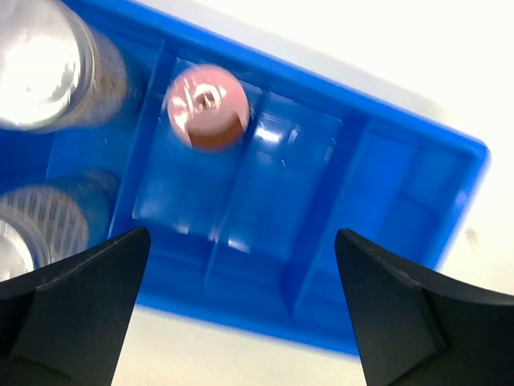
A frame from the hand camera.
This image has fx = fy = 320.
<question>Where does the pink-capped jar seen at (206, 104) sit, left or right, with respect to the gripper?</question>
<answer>I'd say left.</answer>
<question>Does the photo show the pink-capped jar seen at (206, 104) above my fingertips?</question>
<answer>Yes.</answer>
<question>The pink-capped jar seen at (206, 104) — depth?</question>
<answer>Depth: 18.5 cm.</answer>
